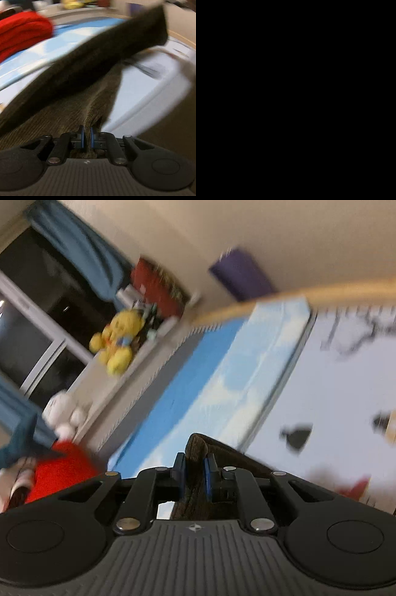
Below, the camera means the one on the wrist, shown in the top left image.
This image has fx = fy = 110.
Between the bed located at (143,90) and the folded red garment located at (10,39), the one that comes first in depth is the bed.
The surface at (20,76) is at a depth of 341 mm.
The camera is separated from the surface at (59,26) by 838 mm.
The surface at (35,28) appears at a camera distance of 449 mm.
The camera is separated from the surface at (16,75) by 344 mm.
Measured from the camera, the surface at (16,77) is 336 mm away.
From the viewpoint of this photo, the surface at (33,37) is 480 mm away.
